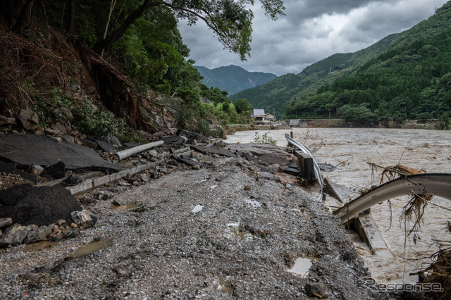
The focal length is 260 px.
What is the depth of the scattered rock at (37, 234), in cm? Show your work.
Edges: (24, 239), (51, 231)
Physical size ≈ 33.1 cm
Apparent size = √((51 − 24)² + (239 − 231)²) = 28 px
Depth = focal length × physical size ÷ apparent size = 260 × 33.1 ÷ 28 = 307.4 cm
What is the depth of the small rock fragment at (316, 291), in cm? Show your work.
Edges: (305, 290), (326, 290)
Physical size ≈ 18.3 cm
Apparent size = 326 − 305 = 21 px
Depth = focal length × physical size ÷ apparent size = 260 × 18.3 ÷ 21 = 226.6 cm
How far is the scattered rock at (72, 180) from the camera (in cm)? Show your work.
Edges: (63, 183), (81, 176)
Physical size ≈ 36.0 cm
Apparent size = √((81 − 63)² + (183 − 176)²) = 19 px
Depth = focal length × physical size ÷ apparent size = 260 × 36.0 ÷ 19 = 492.6 cm
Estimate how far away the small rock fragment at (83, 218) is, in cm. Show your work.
Edges: (70, 216), (97, 221)
Physical size ≈ 35.7 cm
Apparent size = √((97 − 70)² + (221 − 216)²) = 27 px
Depth = focal length × physical size ÷ apparent size = 260 × 35.7 ÷ 27 = 343.8 cm
